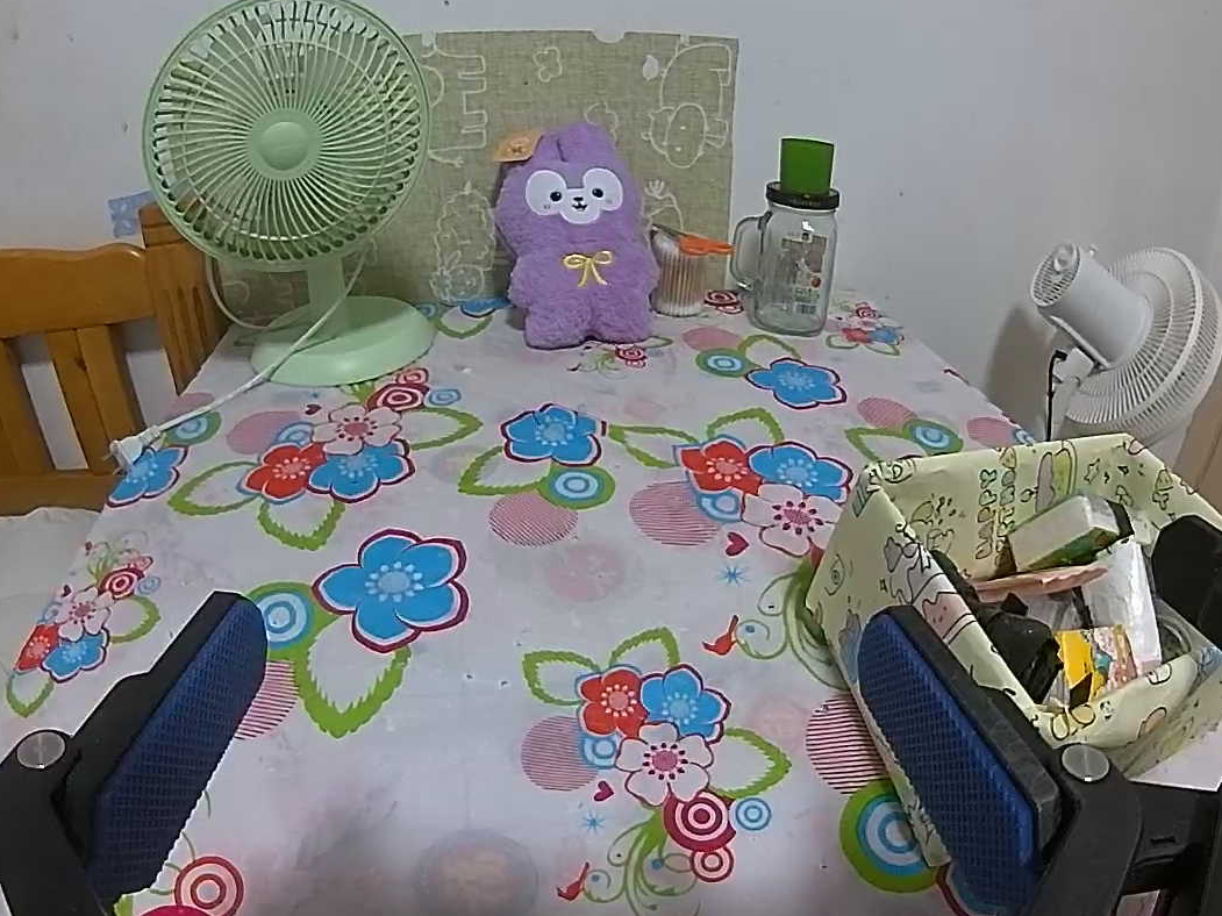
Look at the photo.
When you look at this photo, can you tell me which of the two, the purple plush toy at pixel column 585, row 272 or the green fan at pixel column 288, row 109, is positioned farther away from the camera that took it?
purple plush toy

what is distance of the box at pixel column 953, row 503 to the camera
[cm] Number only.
30.3

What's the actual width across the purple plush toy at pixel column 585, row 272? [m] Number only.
0.122

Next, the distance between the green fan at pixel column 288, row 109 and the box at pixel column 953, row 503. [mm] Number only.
472

